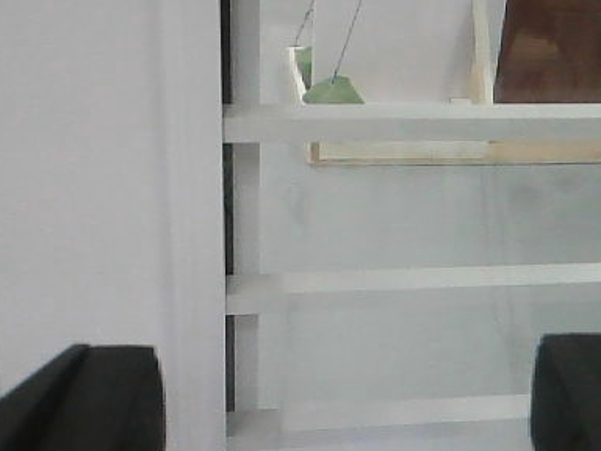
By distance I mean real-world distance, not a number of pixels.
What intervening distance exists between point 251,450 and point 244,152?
134 millimetres

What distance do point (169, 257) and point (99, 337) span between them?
41 millimetres

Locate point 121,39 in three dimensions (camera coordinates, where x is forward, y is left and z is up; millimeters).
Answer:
(240, 55, 57)

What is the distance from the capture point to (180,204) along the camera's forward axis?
0.265 metres

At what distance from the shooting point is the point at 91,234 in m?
0.268

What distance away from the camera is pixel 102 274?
0.275 meters

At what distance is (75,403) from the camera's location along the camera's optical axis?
0.335 feet

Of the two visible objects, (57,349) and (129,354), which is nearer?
(129,354)

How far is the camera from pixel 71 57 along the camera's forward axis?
241 mm

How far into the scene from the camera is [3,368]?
0.290 metres

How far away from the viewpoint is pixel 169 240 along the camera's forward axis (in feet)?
0.887

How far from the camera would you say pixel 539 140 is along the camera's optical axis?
28.0 cm

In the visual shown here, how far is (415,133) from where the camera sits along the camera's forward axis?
0.915ft

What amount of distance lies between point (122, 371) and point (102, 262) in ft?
0.560

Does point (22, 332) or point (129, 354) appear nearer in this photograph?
point (129, 354)

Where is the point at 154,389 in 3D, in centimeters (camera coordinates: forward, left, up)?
(10.9, 2.0, -2.2)

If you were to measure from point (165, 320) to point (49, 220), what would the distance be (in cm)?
5.4

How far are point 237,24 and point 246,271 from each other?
9.9 cm

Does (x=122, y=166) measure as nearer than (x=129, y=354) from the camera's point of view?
No

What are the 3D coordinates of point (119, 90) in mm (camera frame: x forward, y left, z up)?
(247, 56, 43)

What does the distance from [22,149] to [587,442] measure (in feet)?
0.690
